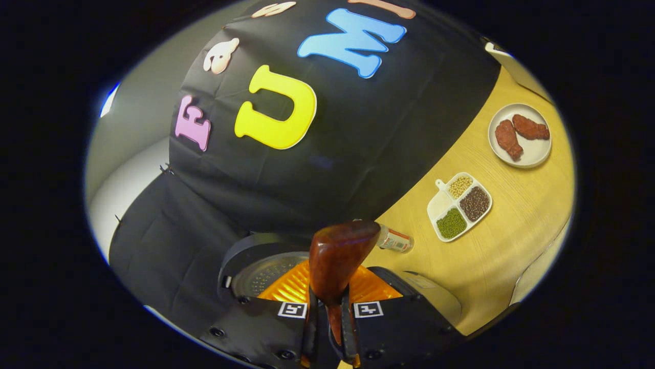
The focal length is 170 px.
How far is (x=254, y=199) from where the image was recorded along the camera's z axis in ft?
2.078

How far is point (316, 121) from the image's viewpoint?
467mm

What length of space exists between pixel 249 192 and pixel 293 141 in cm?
31.2

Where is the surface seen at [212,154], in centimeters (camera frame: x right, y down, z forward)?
(-49.9, -16.5, 55.4)

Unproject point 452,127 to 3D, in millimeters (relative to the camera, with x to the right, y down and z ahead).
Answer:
(421, -234, 408)

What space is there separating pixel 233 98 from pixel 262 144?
0.822 ft

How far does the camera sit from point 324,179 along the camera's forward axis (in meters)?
0.565

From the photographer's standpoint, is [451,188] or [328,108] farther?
[328,108]

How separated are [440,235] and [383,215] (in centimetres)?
31.5

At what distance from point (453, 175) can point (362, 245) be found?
1.524ft

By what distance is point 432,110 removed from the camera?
1.296 ft

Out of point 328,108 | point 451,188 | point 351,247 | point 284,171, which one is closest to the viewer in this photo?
point 351,247

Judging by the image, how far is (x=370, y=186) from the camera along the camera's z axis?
22.42 inches

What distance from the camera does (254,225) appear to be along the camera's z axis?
2.310 ft

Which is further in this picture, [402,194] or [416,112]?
[402,194]

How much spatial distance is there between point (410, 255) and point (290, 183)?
47.8 centimetres

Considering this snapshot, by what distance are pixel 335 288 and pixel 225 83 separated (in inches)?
29.24

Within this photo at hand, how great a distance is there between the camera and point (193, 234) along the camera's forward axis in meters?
0.722

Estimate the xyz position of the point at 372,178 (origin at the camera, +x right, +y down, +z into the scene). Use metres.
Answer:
(0.148, -0.037, 0.553)

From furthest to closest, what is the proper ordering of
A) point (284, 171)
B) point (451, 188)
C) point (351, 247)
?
point (284, 171)
point (451, 188)
point (351, 247)

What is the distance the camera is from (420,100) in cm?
38.6

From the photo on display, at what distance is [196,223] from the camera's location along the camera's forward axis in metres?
0.746

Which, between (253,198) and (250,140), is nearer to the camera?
(250,140)
